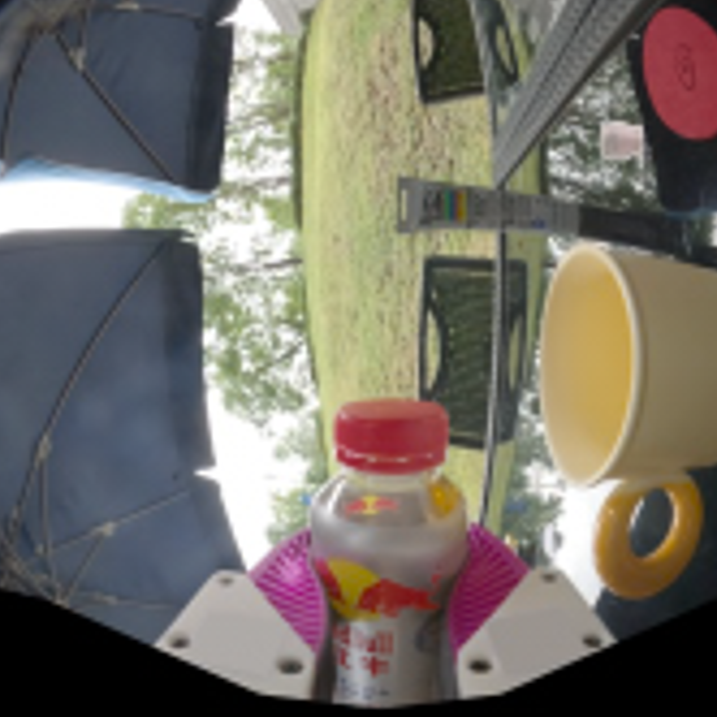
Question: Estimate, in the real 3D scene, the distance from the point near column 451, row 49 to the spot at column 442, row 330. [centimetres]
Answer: Around 74.1 cm

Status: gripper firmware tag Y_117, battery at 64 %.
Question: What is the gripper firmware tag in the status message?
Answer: It is Y_117.

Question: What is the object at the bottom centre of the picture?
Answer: It is a silver bottle with a red cap.

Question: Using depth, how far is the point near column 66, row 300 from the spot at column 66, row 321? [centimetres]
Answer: Around 8.8 cm

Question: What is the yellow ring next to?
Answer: The yellow ring is next to the cream-coloured cup.

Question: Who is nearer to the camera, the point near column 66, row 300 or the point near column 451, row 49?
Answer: The point near column 451, row 49

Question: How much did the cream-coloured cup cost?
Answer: I can't tell the cup's price from the photo.

